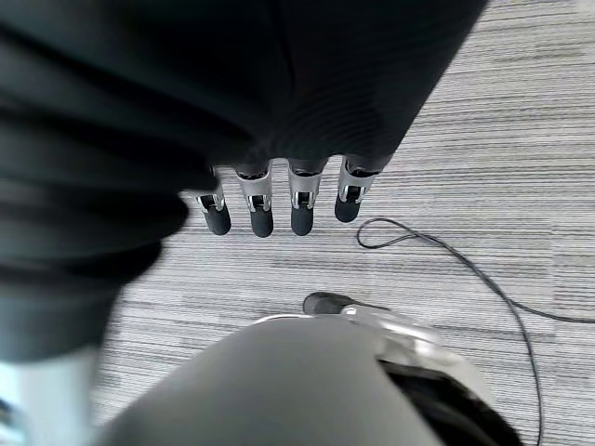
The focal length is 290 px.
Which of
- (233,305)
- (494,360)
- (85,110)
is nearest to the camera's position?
(85,110)

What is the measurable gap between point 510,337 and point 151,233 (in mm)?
652

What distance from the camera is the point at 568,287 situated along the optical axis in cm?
50.3

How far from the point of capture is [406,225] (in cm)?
57.2

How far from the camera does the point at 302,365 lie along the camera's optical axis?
13.0cm

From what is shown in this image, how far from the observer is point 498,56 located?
563 millimetres

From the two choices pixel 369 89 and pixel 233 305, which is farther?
pixel 233 305

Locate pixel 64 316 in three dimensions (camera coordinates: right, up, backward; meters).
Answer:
(-0.059, -0.021, -0.079)

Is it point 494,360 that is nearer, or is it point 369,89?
point 369,89

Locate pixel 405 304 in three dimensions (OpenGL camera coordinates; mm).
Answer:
(234, -129, -564)

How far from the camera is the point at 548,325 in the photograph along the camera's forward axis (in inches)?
19.76

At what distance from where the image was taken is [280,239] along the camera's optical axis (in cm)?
64.0

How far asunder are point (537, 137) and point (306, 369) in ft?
2.10

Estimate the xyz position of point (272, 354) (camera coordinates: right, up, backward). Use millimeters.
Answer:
(-4, -49, -122)

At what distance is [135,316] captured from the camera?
73.6cm

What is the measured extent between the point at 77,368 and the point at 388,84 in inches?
4.58

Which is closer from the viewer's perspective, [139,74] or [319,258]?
[139,74]

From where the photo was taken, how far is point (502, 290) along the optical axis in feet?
1.72

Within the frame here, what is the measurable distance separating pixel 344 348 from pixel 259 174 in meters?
0.10

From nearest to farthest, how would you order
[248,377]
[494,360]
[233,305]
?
[248,377], [494,360], [233,305]

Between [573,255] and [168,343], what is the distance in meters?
0.83

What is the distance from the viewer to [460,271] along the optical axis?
0.54 metres

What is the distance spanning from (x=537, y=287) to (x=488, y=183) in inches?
7.92
